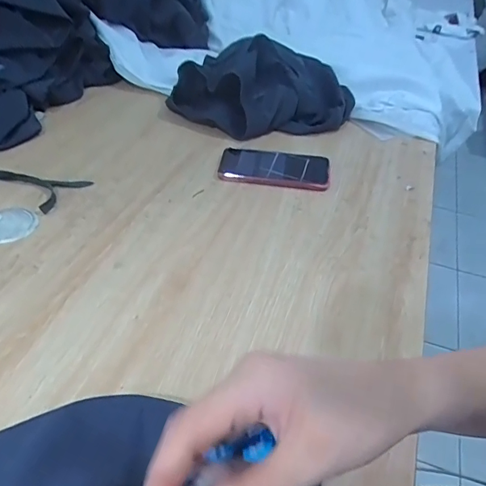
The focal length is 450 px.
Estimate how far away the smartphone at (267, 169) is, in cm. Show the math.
Opposite edges: (219, 162), (329, 174)
True size across the view: about 16.6 cm
Size in pixels = sqrt((329 - 219)^2 + (174 - 162)^2) = 111 px
Distance from the camera = focal length * true size / size in pixels = 450 * 16.6 / 111 = 67.3 cm
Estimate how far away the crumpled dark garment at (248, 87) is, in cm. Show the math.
Opposite edges: (184, 61), (341, 124)
True size across the view: about 30.0 cm
Size in pixels = sqrt((341 - 184)^2 + (124 - 61)^2) = 169 px
Distance from the camera = focal length * true size / size in pixels = 450 * 30.0 / 169 = 79.9 cm
